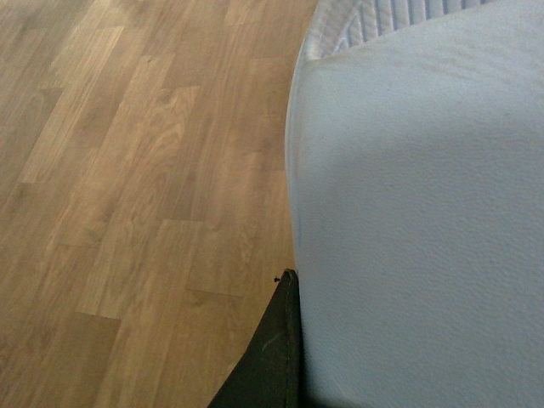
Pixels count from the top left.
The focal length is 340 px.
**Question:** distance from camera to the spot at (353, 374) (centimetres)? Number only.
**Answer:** 6.2

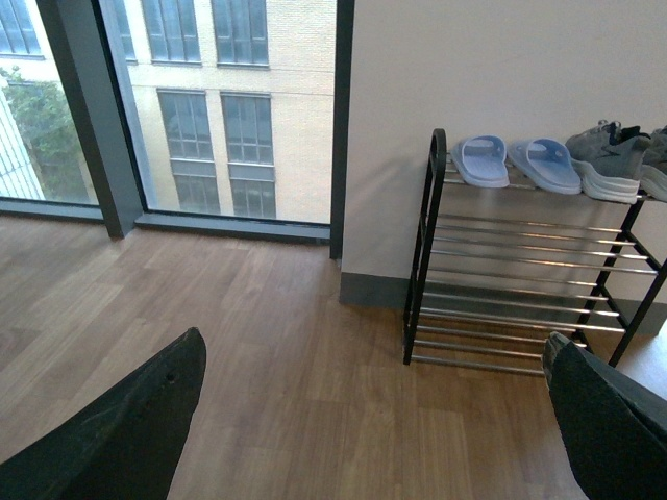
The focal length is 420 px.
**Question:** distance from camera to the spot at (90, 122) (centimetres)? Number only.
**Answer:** 133.6

